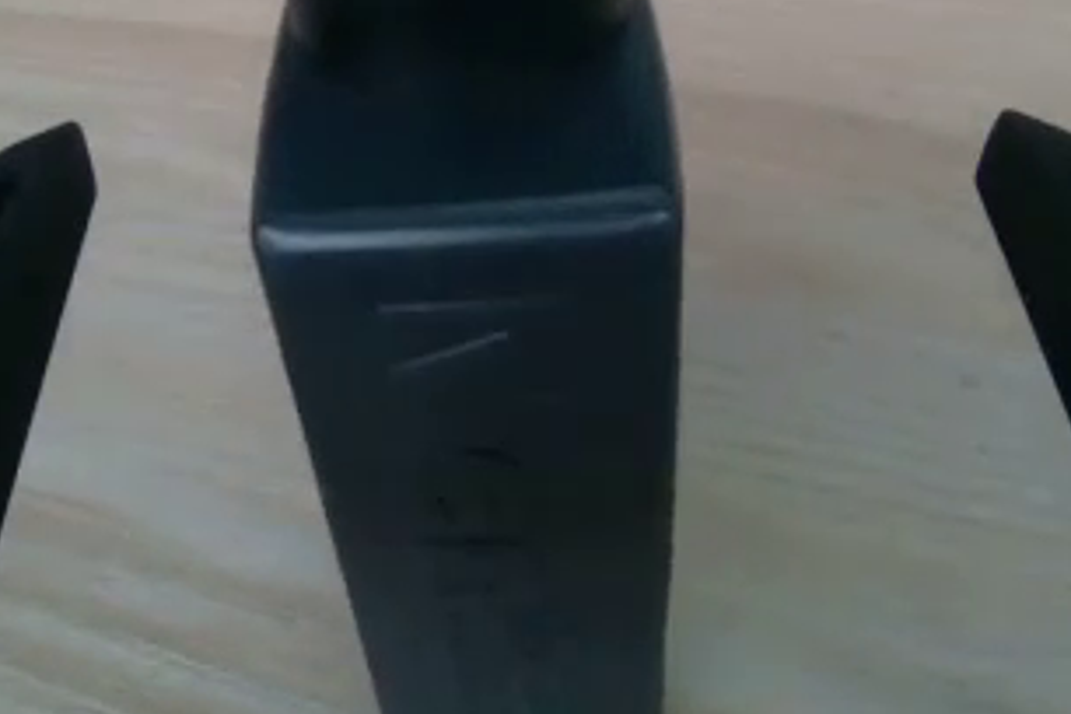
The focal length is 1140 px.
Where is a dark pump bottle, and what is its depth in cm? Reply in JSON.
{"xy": [470, 187], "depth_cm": 8.2}
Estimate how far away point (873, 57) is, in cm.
26.9
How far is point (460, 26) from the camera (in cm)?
9.0
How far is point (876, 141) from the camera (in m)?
0.245
